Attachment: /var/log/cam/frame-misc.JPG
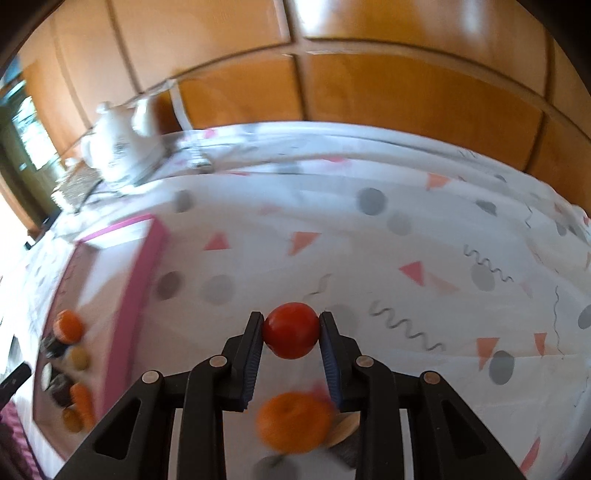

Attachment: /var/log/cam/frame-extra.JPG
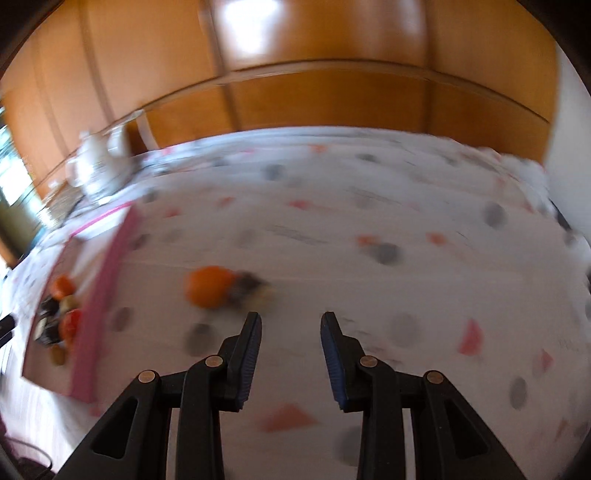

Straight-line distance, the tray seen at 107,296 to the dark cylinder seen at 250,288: 18.8 centimeters.
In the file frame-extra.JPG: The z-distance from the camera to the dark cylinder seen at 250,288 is 16.5 centimeters.
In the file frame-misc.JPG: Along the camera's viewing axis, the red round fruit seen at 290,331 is 10.7 centimeters out.
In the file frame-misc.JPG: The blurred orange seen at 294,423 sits 9.6 centimeters from the camera.
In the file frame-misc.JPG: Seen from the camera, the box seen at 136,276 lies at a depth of 17.8 centimeters.
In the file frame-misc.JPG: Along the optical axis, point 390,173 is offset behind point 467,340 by 7.9 centimeters.
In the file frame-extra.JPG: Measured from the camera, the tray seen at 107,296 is 19.9 centimeters away.
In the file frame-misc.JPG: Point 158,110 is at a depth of 36.3 centimeters.
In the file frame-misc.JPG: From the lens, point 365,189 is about 21.9 centimeters away.
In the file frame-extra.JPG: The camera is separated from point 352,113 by 35.3 centimeters.
